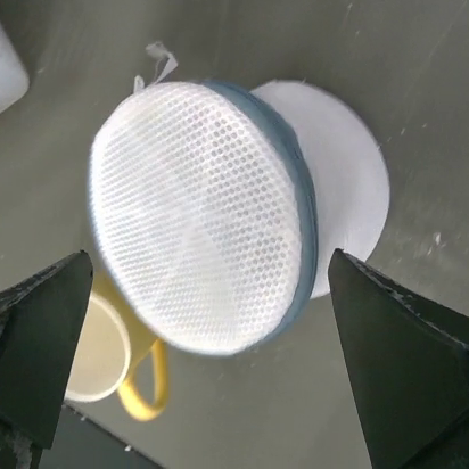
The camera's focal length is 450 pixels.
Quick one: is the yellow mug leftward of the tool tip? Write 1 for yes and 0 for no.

1

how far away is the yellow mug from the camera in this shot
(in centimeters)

It's 31.1cm away.

